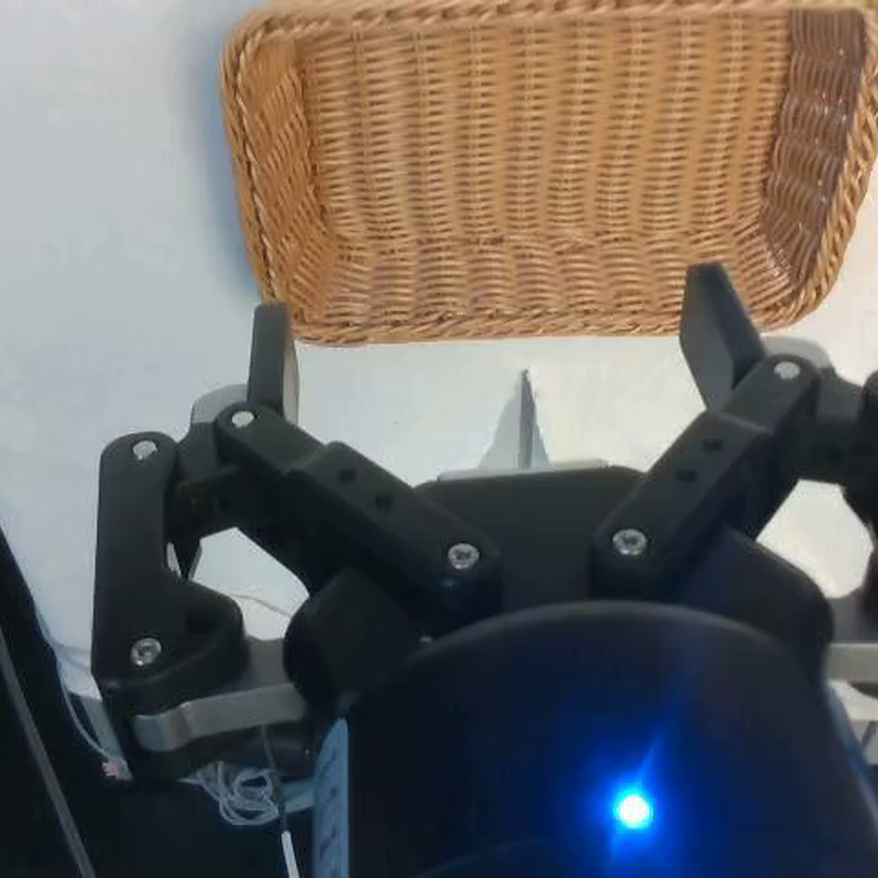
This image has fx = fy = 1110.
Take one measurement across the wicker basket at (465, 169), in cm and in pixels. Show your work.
Physical size ≈ 29.6 cm
Edge pixels: (236, 171), (867, 171)
Size in pixels = 867 − 236 = 631 px
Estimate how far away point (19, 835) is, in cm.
115.9
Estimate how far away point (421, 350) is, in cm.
68.8
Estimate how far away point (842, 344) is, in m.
0.678
